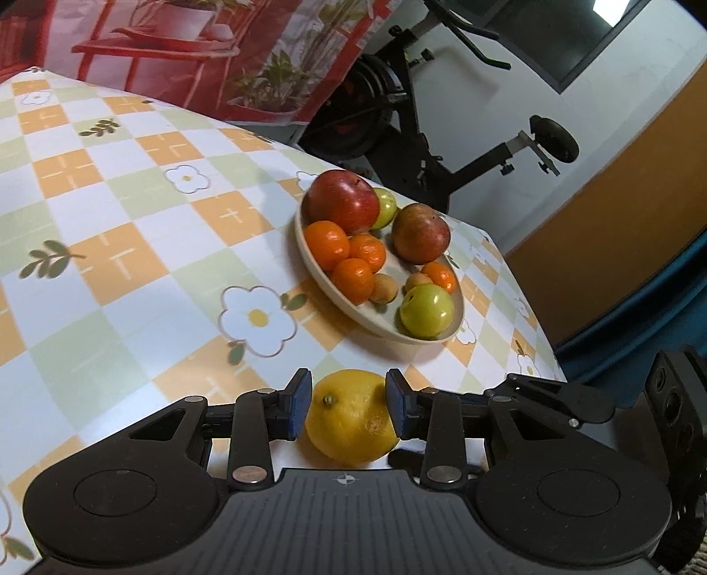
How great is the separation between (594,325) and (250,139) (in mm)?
949

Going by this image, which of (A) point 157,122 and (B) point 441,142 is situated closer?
(A) point 157,122

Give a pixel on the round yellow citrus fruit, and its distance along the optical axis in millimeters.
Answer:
(351, 418), 145 millimeters

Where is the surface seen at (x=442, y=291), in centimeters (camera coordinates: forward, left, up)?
(27.5, -8.2, 0.7)

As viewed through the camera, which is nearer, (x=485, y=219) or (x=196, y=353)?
(x=196, y=353)

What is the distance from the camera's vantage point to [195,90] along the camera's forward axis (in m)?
0.67

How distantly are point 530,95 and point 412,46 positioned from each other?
0.53 m

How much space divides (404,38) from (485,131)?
0.52 m

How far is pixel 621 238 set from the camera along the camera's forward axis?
63.1 centimetres

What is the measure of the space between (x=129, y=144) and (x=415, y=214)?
0.966 ft

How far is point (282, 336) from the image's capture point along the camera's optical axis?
22.2 cm

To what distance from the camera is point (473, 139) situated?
4.051 ft

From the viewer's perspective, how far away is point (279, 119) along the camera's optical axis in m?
1.04

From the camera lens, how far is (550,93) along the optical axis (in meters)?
0.97

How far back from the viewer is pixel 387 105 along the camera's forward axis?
1084 millimetres

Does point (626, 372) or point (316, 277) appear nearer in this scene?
point (316, 277)

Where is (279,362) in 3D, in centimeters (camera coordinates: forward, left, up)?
(20.9, 4.4, -4.1)

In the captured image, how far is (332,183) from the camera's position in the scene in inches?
10.49
